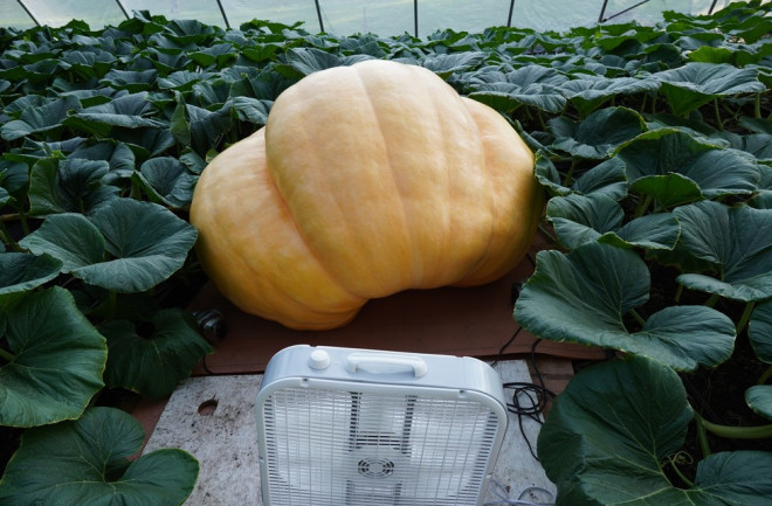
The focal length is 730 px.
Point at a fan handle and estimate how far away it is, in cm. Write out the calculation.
Location: (385, 364)
Opposite edges: (346, 361), (427, 366)
Size in the image = √((427 - 346)² + (366 - 361)²) = 81 px
Actual size ≈ 18.2 cm
Distance = focal length × actual size / size in the image = 730 × 18.2 / 81 = 164.0 cm
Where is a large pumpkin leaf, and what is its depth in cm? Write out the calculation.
Location: (606, 307)
Opposite edges: (529, 279), (732, 347)
Size in the image = √((732 - 529)² + (347 - 279)²) = 214 px
Actual size ≈ 56.6 cm
Distance = focal length × actual size / size in the image = 730 × 56.6 / 214 = 193.1 cm
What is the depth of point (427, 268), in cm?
232.8
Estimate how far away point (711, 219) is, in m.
2.170
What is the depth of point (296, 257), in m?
2.307
